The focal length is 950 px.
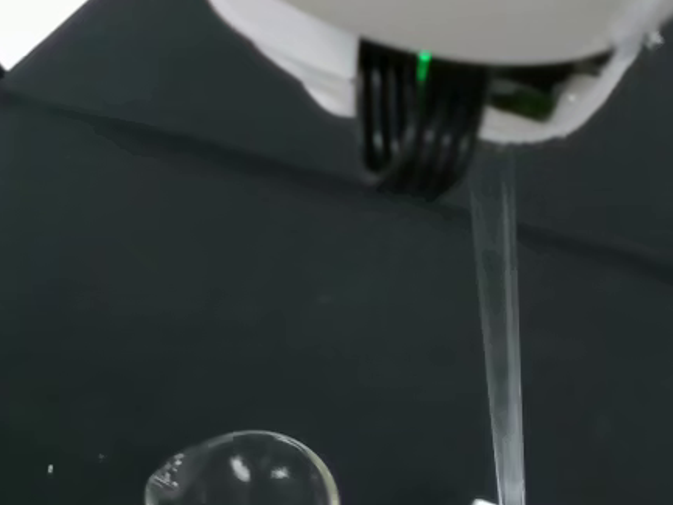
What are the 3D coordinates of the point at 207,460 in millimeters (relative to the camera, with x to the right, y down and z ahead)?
(-50, 81, 370)

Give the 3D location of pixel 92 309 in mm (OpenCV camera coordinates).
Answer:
(-138, 33, 543)

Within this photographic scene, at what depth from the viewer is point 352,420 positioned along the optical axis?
0.49 meters

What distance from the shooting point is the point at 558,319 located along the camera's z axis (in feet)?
1.75

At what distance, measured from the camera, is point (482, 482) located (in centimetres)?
46.2

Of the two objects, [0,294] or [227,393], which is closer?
[227,393]

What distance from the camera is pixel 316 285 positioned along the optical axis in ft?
1.82

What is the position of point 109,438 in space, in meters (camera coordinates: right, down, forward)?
(-0.114, 0.094, 0.483)

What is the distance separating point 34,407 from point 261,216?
179 mm

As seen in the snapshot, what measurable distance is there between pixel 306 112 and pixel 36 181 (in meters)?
0.19

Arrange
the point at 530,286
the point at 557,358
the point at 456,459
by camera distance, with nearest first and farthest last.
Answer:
the point at 456,459 < the point at 557,358 < the point at 530,286

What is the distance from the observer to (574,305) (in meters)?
0.54

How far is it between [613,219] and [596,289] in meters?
0.06

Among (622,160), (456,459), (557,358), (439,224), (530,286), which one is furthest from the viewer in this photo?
(622,160)

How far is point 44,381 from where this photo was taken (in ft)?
1.67

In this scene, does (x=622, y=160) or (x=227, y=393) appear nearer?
(x=227, y=393)

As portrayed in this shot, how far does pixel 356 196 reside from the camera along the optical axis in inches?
23.88

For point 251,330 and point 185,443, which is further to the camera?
point 251,330

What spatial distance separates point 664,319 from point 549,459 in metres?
0.12

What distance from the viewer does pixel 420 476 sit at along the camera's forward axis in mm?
465

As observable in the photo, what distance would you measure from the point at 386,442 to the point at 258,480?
111 mm

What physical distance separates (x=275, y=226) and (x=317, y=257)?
0.04 metres

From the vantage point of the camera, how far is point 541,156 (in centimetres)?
63.1
